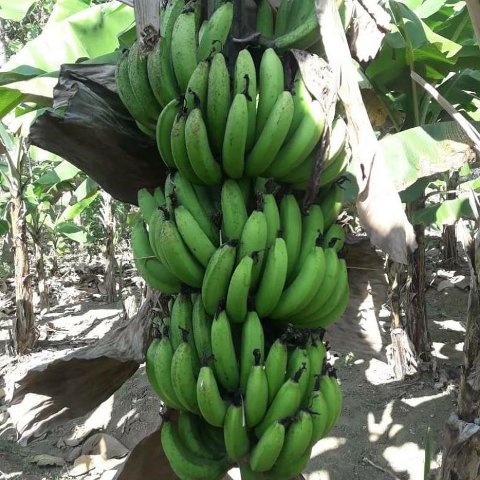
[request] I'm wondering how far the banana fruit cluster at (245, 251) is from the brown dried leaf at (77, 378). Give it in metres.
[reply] Roughly 0.485 metres in a straight line.
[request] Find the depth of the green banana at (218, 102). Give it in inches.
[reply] 48.2 inches.
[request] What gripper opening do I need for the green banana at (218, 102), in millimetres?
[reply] Somewhere near 37 millimetres.
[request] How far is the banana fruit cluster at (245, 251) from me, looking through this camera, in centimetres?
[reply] About 121.7 centimetres from the camera.
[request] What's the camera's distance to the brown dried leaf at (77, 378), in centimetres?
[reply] Estimated at 145.5 centimetres.
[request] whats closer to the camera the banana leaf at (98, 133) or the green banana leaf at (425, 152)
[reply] Should be the banana leaf.
